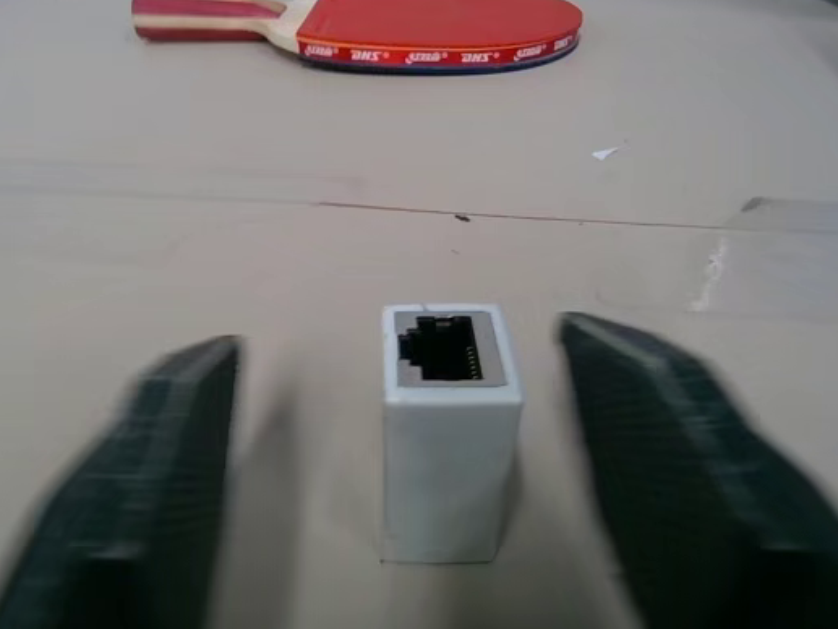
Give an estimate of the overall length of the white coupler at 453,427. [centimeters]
It's 3.6 cm long.

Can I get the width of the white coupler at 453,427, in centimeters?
I'd estimate 1.6 cm.

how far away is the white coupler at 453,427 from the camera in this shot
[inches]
Maybe 3.1 in.

